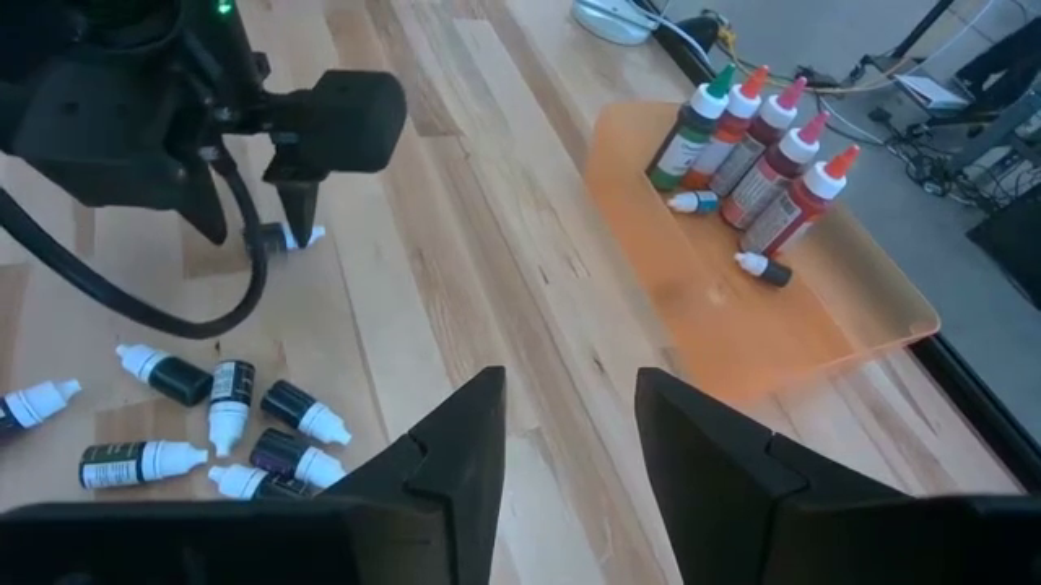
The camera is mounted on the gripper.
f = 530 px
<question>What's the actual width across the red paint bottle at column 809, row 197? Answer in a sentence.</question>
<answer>The red paint bottle at column 809, row 197 measures 3.5 centimetres across.</answer>
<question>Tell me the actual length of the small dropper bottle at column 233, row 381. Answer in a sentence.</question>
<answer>Physically, the small dropper bottle at column 233, row 381 is about 4.8 centimetres in length.</answer>
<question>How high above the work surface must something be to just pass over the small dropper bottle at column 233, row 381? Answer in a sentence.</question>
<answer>The top of the small dropper bottle at column 233, row 381 is 1.8 centimetres above the work surface.</answer>
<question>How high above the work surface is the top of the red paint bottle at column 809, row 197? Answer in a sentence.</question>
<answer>Measured up from the work surface, the highest point of the red paint bottle at column 809, row 197 is at 10.0 centimetres.</answer>
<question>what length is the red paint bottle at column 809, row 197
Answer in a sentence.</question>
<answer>Taking its longest dimension, the red paint bottle at column 809, row 197 measures about 10.6 centimetres.</answer>
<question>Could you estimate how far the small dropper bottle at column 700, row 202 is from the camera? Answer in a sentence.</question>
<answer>The distance between the lens and the small dropper bottle at column 700, row 202 is 46.7 centimetres.</answer>
